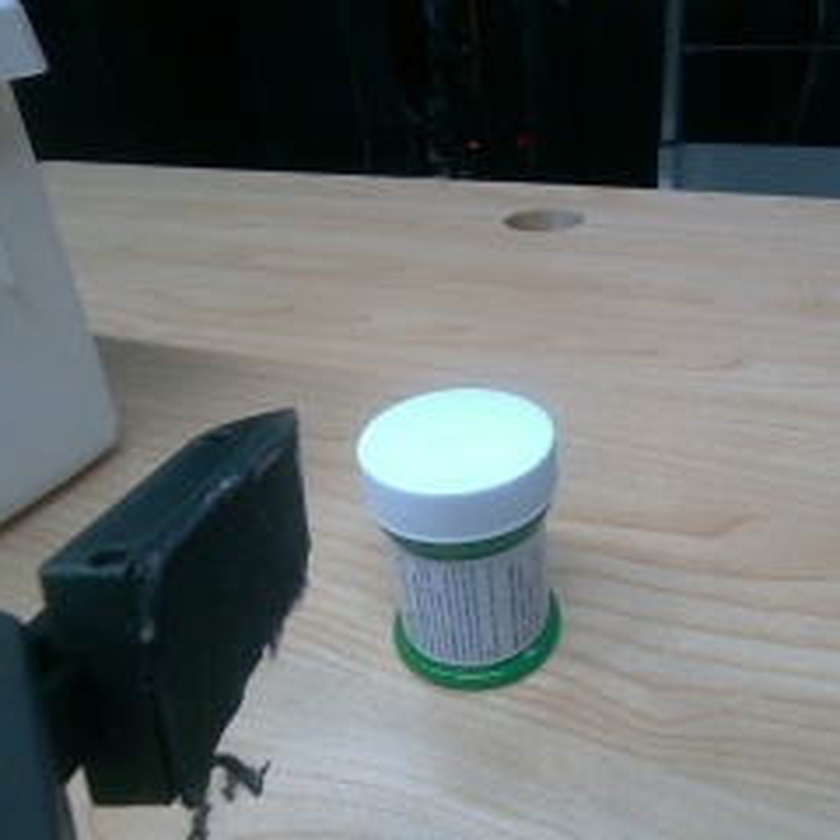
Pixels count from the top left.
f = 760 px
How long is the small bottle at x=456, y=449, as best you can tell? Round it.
7 centimetres
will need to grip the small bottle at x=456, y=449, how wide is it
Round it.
3 centimetres
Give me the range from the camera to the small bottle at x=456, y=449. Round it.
15 centimetres
